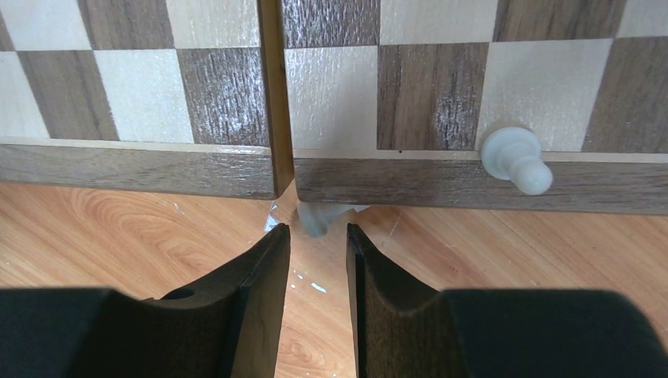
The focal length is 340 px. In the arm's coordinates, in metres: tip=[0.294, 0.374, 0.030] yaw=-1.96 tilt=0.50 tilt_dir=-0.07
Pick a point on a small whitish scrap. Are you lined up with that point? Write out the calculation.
Small whitish scrap: pixel (315, 216)
Spot straight below the gripper: (318, 230)
Gap right in the image ~ 0.000 m
Gap up in the image ~ 0.009 m
Image right, in the arm's axes = (cos(yaw), sin(yaw)) = (cos(-1.96), sin(-1.96)) = (-0.379, -0.925)
Image up, in the arm's axes = (-sin(yaw), cos(yaw)) = (0.925, -0.379)
Move = gap right * image right + gap up * image up = 0.000 * (-0.379, -0.925) + 0.009 * (0.925, -0.379) = (0.008, -0.003) m
Goal = tip + move = (0.294, 0.374) + (0.008, -0.003) = (0.302, 0.371) m
Length of the move = sqrt(0.008**2 + (-0.003)**2) = 0.009 m
Lined up (within 0.02 m)? 0.009 < 0.02, so yes
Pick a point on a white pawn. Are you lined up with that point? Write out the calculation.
White pawn: pixel (516, 161)
Spot straight below the gripper: (318, 230)
Gap right in the image ~ 0.060 m
Gap up in the image ~ 0.048 m
Image right, in the arm's axes = (cos(yaw), sin(yaw)) = (cos(-1.96), sin(-1.96)) = (-0.379, -0.925)
Image up, in the arm's axes = (-sin(yaw), cos(yaw)) = (0.925, -0.379)
Move = gap right * image right + gap up * image up = 0.060 * (-0.379, -0.925) + 0.048 * (0.925, -0.379) = (0.022, -0.074) m
Goal = tip + move = (0.294, 0.374) + (0.022, -0.074) = (0.316, 0.300) m
Length of the move = sqrt(0.022**2 + (-0.074)**2) = 0.077 m
Lined up (within 0.02 m)? 0.077 >= 0.02, so no
